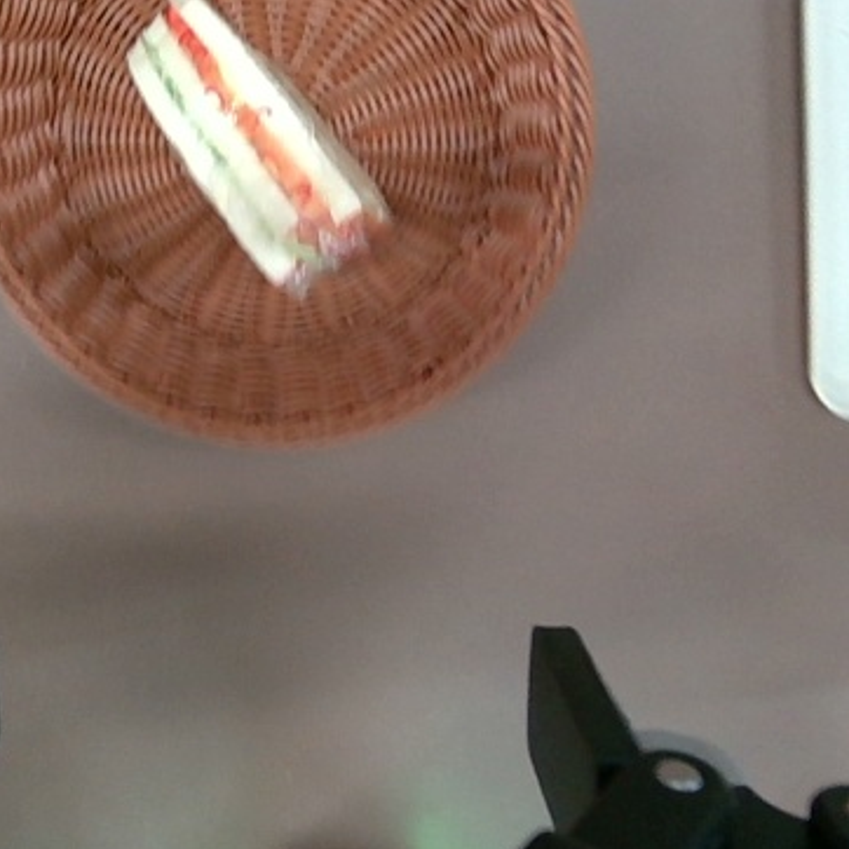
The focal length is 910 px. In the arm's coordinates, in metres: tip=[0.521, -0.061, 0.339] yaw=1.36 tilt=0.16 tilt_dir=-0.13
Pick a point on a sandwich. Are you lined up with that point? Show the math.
Sandwich: pixel (256, 137)
Spot straight below the gripper: (301, 244)
Gap right in the picture: about -0.015 m
Gap up in the picture: about 0.065 m
Picture right, in the arm's axes = (cos(yaw), sin(yaw)) = (cos(1.36), sin(1.36)) = (0.209, 0.978)
Picture up, in the arm's axes = (-sin(yaw), cos(yaw)) = (-0.978, 0.209)
Move = gap right * picture right + gap up * picture up = -0.015 * (0.209, 0.978) + 0.065 * (-0.978, 0.209) = (-0.067, -0.001) m
Goal = tip + move = (0.521, -0.061) + (-0.067, -0.001) = (0.454, -0.062) m
Distance to move = sqrt((-0.067)^2 + (-0.001)^2) = 0.067 m
Lined up (within 0.02 m)? 0.067 >= 0.02, so no
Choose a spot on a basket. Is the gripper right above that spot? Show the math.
Basket: pixel (50, 266)
Spot straight below the gripper: (301, 244)
Gap right in the picture: about -0.123 m
Gap up in the picture: about -0.002 m
Picture right, in the arm's axes = (cos(yaw), sin(yaw)) = (cos(1.36), sin(1.36)) = (0.209, 0.978)
Picture up, in the arm's axes = (-sin(yaw), cos(yaw)) = (-0.978, 0.209)
Move = gap right * picture right + gap up * picture up = -0.123 * (0.209, 0.978) + (-0.002) * (-0.978, 0.209) = (-0.024, -0.121) m
Goal = tip + move = (0.521, -0.061) + (-0.024, -0.121) = (0.497, -0.182) m
Distance to move = sqrt((-0.024)^2 + (-0.121)^2) = 0.123 m
Lined up (within 0.02 m)? 0.123 >= 0.02, so no
